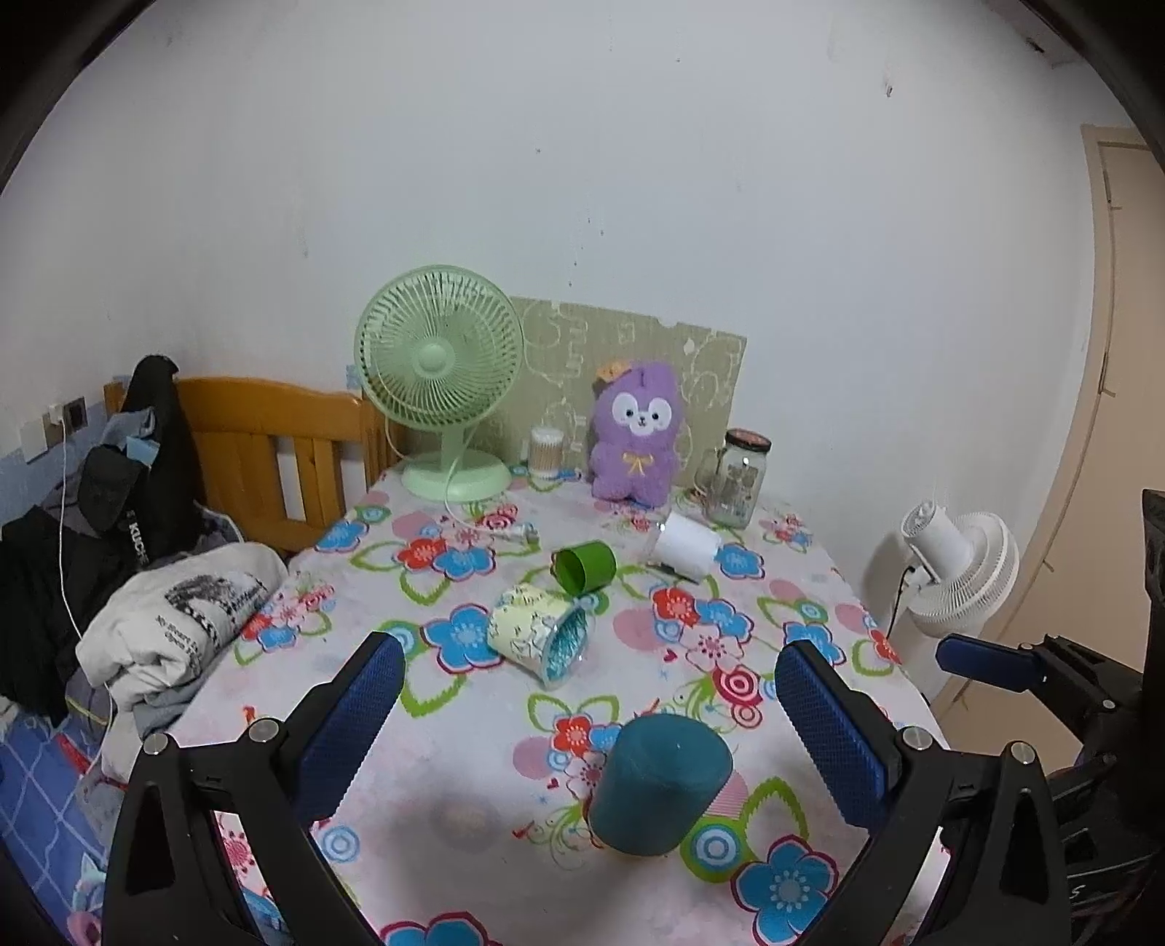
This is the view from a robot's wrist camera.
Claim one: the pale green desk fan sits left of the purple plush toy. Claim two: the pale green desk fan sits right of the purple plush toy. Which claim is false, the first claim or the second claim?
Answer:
The second claim.
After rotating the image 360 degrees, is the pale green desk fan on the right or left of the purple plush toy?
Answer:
Left.
